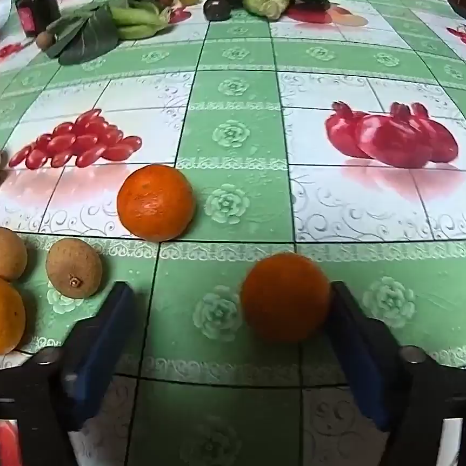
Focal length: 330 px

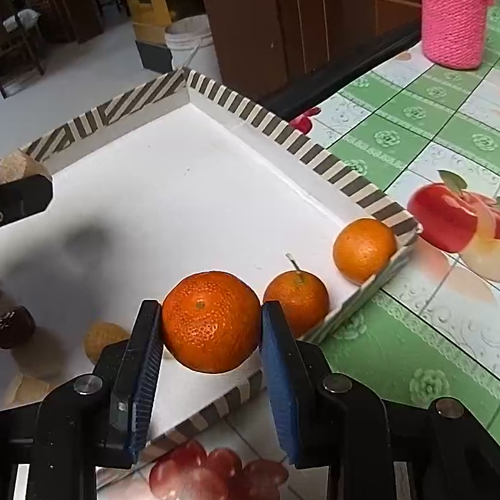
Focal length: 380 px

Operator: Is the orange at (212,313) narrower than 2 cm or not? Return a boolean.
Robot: False
